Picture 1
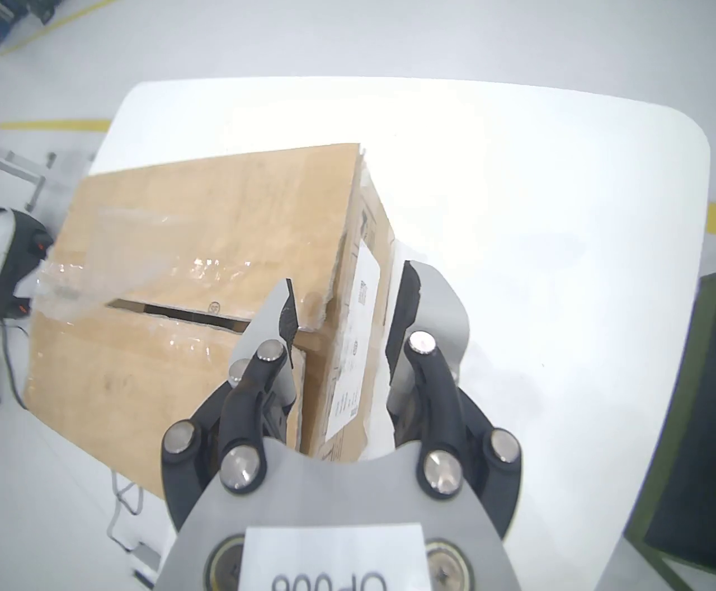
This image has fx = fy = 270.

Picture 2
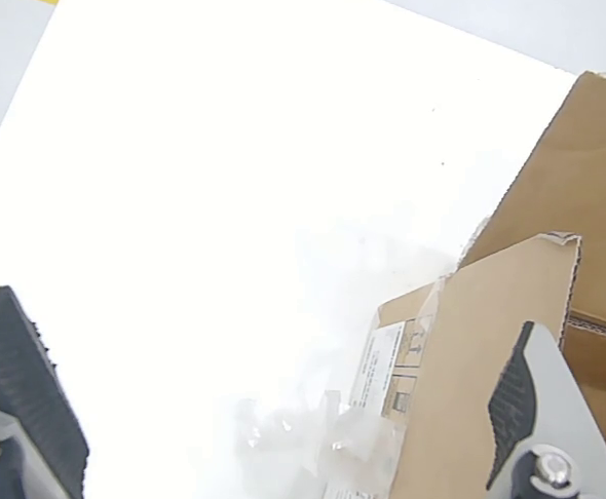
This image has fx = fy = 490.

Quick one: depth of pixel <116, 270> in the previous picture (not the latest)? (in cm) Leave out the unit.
22.4
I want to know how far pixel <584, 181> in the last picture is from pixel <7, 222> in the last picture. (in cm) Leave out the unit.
42.8
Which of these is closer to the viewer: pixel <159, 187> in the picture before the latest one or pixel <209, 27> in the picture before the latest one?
pixel <159, 187> in the picture before the latest one
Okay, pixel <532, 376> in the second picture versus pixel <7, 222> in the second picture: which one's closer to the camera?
pixel <532, 376> in the second picture
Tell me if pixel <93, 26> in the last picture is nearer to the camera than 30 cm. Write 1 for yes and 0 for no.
0
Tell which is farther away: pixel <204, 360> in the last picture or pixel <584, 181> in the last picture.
pixel <204, 360> in the last picture
